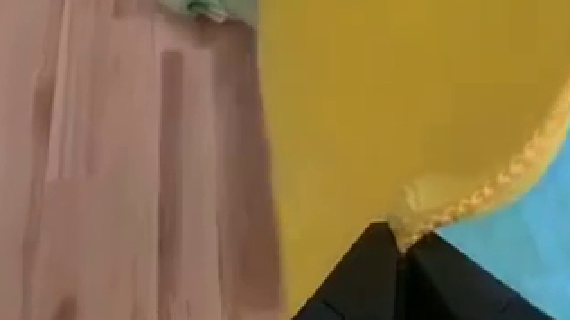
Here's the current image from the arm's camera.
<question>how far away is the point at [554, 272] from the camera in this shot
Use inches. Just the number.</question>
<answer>16.1</answer>
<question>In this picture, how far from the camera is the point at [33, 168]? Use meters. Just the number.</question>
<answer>0.473</answer>
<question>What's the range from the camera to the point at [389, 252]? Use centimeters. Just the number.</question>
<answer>9.0</answer>
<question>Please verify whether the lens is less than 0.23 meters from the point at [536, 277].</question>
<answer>no</answer>
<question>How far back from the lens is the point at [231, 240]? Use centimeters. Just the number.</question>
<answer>44.0</answer>
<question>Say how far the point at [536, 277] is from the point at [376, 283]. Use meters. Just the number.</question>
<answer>0.381</answer>
